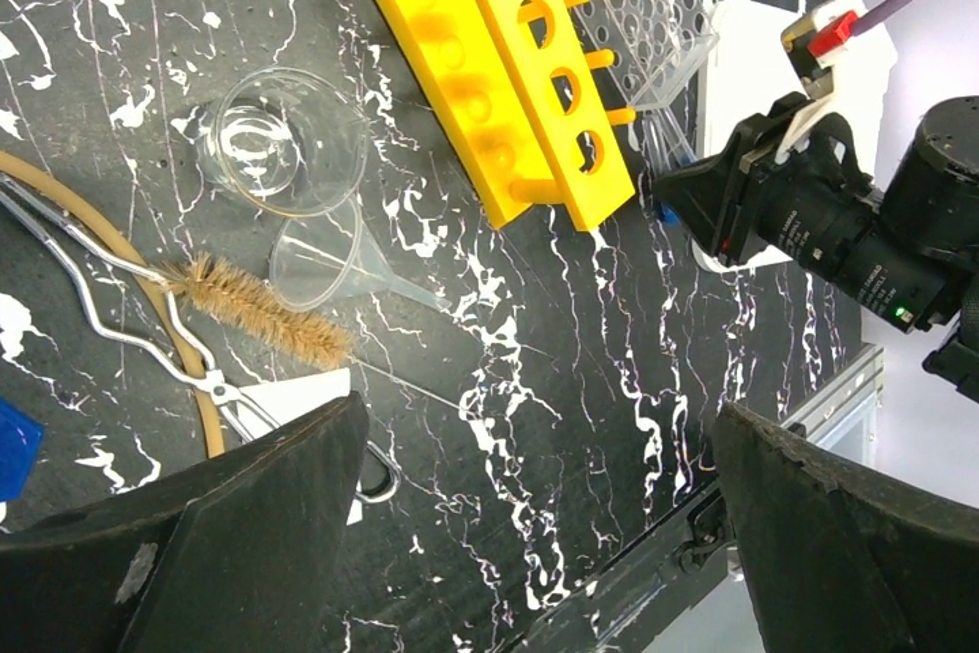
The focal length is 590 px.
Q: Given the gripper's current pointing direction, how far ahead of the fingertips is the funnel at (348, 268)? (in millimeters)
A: 124mm.
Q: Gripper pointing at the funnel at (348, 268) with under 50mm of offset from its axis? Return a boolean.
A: False
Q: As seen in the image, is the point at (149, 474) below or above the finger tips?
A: Below.
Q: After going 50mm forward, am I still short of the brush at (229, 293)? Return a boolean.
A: True
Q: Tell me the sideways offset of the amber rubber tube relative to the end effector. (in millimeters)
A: Left 203mm.
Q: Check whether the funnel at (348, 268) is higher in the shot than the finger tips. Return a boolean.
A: True.
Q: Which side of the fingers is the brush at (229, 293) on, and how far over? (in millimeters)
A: Left 144mm.
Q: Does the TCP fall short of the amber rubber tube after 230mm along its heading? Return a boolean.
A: False
